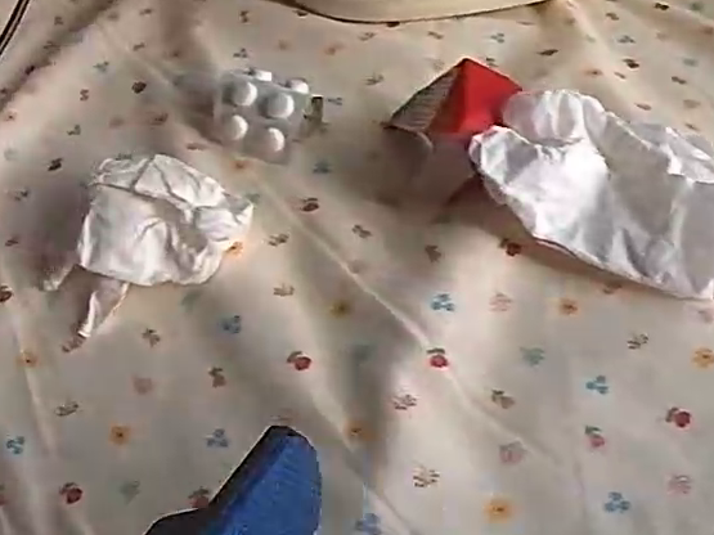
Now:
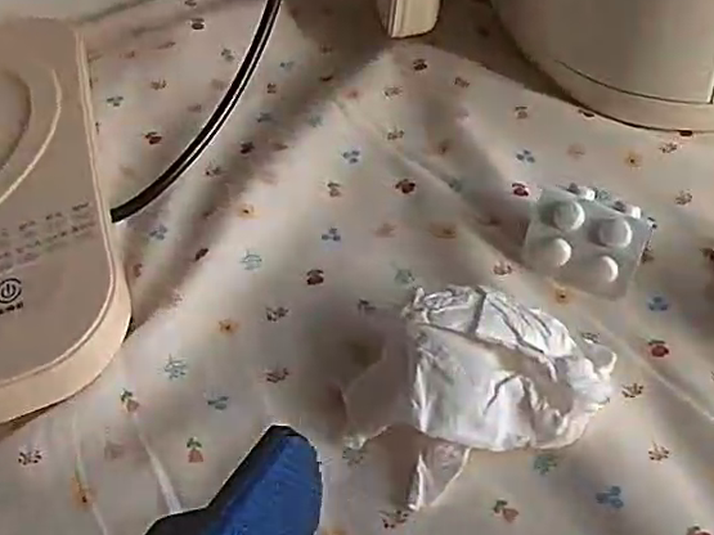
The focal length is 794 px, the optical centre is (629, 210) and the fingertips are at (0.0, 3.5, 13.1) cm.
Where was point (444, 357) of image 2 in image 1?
[106, 207]
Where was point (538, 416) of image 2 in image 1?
[178, 255]
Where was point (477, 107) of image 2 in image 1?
[210, 16]
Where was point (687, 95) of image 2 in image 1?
out of view
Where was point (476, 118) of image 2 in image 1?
[207, 26]
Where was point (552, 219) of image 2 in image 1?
[230, 98]
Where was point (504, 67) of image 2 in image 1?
out of view
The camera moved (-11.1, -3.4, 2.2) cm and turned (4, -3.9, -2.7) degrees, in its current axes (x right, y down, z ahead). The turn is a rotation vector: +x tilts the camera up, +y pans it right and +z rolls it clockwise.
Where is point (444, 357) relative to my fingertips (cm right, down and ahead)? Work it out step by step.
In image 1: (106, 207)
Lens distortion: too large to triangulate
Estimated depth ≈ 21.9 cm
Right of the camera ≈ -5.3 cm
Down from the camera ≈ 4.2 cm
From the fingertips = (right, down, depth) - fingertips = (-5.3, 4.2, 21.9) - (0.0, 3.5, 13.1) = (-5.3, 0.7, 8.8) cm
Would closing now pinch that exact spot? no
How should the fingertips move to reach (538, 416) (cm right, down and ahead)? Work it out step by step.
In image 1: (178, 255)
Lens distortion: too large to triangulate
Estimated depth ≈ 22.4 cm
Right of the camera ≈ -2.6 cm
Down from the camera ≈ 6.0 cm
From the fingertips = (right, down, depth) - fingertips = (-2.6, 6.0, 22.4) - (0.0, 3.5, 13.1) = (-2.6, 2.5, 9.3) cm
Would closing now pinch that exact spot? no
